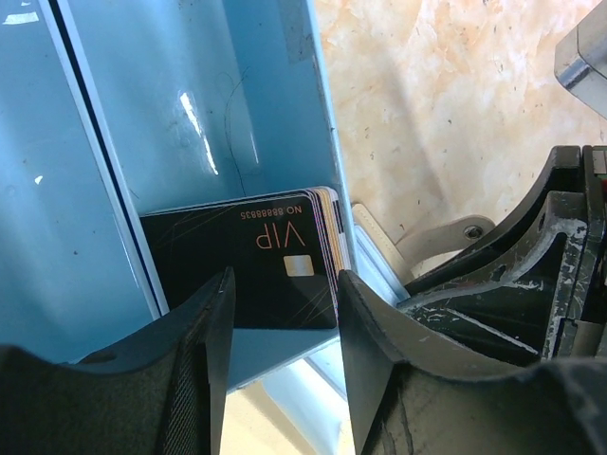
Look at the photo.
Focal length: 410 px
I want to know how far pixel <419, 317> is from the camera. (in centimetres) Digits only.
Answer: 23.7
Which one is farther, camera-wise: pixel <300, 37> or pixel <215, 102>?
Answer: pixel <215, 102>
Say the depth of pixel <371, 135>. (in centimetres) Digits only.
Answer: 23.4
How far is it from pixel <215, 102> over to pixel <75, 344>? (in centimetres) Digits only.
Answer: 13.0
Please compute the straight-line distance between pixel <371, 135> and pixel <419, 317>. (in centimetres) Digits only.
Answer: 10.7
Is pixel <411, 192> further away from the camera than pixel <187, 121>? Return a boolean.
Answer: true
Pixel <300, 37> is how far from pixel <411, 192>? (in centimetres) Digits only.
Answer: 13.6
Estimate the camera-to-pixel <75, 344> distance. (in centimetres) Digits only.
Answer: 18.2
